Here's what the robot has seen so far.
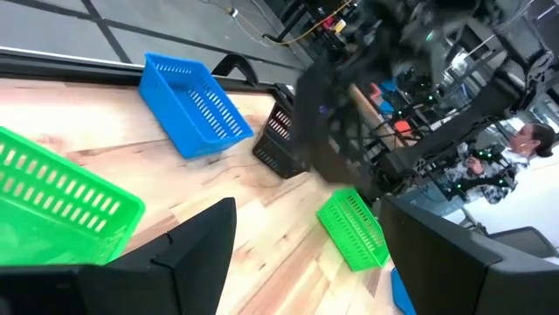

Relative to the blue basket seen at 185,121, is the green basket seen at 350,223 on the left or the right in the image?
right
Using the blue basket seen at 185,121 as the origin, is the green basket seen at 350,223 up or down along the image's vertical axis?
down
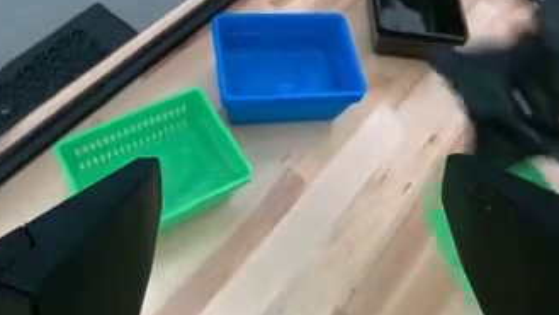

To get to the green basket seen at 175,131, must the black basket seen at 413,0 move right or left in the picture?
left
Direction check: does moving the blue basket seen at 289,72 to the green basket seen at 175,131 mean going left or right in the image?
left
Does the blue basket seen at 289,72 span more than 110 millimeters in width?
Yes
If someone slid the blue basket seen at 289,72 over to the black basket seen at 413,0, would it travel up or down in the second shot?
up
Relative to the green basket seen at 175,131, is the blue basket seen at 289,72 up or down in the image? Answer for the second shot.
up
